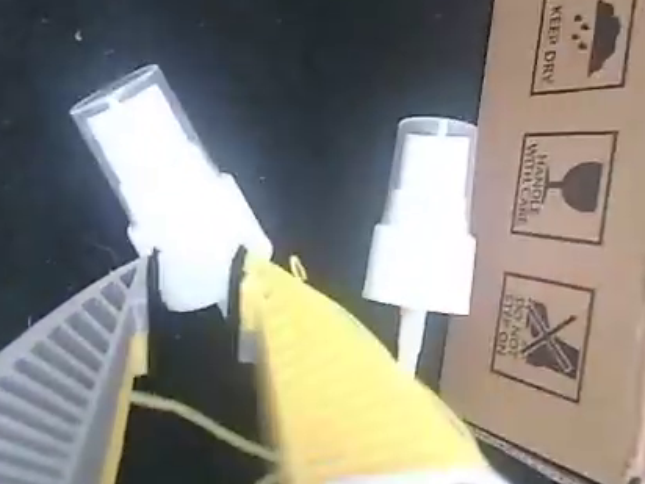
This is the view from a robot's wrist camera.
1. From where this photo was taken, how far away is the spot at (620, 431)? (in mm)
The depth is 152 millimeters.
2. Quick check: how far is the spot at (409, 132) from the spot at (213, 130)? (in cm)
About 5 centimeters, straight-line.
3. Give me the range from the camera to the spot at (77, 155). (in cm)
Maybe 14 centimeters.
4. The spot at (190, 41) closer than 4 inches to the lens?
no
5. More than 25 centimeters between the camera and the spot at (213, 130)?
no
